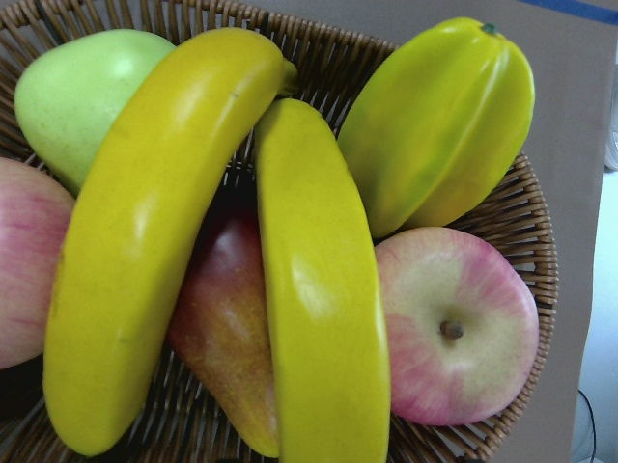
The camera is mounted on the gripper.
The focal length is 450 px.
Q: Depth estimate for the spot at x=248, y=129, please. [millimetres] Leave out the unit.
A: 161
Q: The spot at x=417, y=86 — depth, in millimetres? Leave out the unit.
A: 168
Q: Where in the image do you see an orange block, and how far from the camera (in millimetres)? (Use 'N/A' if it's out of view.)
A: N/A
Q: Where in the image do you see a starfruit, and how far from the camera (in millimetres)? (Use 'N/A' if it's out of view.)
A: x=435, y=125, 163mm
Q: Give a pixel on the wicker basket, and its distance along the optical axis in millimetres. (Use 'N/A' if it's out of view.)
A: x=328, y=57, 217mm
